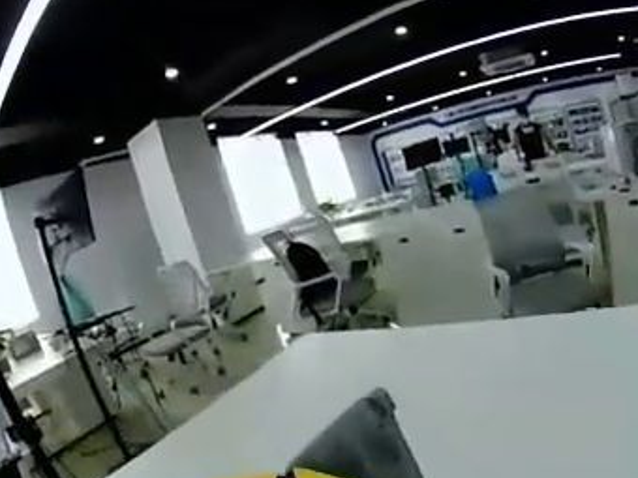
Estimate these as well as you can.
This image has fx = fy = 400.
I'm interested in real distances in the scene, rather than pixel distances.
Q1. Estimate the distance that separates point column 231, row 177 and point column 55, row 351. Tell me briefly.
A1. Roughly 3.36 m.

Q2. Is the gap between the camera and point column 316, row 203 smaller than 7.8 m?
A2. Yes

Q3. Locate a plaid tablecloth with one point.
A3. I don't see the plaid tablecloth anywhere in the frame.

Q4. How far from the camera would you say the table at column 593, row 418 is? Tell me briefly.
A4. 0.42 m.

